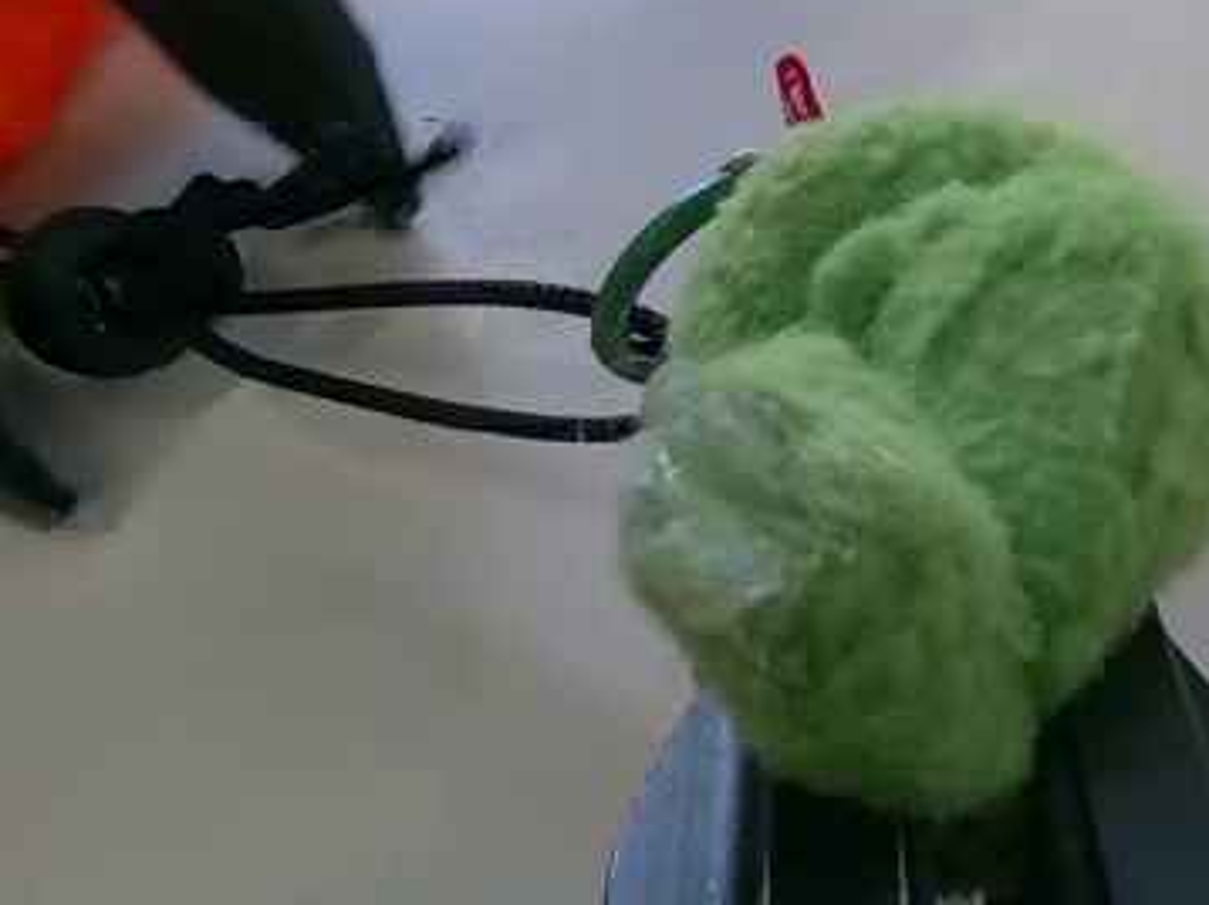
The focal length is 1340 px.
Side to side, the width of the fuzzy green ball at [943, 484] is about 1.3 inches.
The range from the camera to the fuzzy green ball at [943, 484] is 2.4 inches.
